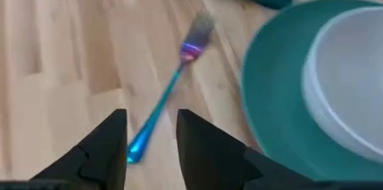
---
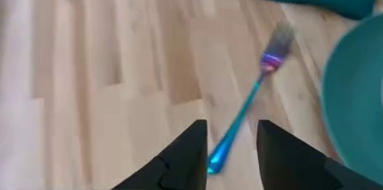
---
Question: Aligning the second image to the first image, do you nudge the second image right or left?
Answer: left

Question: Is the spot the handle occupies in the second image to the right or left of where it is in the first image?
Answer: right

